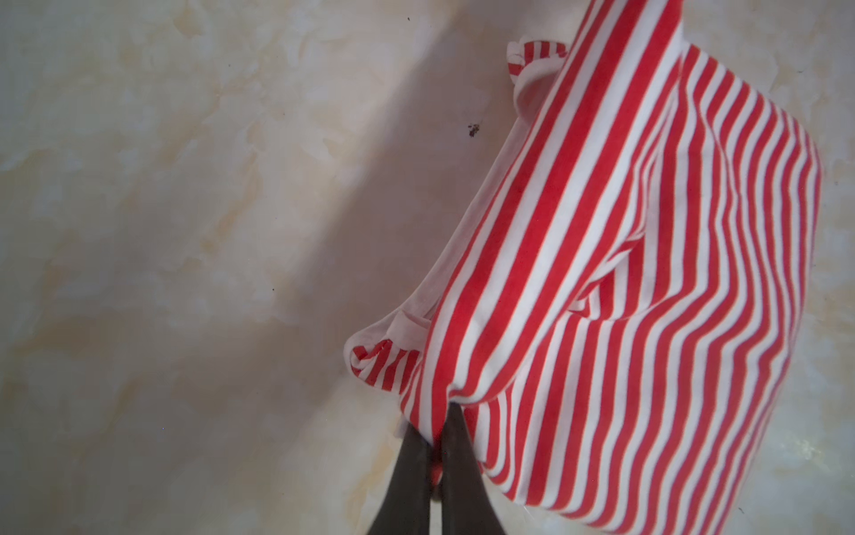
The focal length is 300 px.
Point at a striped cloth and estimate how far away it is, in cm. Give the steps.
Location: (601, 316)
Edges: (504, 492), (732, 73)
Size in the image = sqrt((732 - 504)^2 + (492 - 73)^2) = 477 px
True size ≈ 25.1 cm
Distance from the camera = focal length * true size / size in the image = 300 * 25.1 / 477 = 15.8 cm
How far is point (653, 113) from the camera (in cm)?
9.4
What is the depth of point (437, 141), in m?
0.172
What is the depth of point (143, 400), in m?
0.153
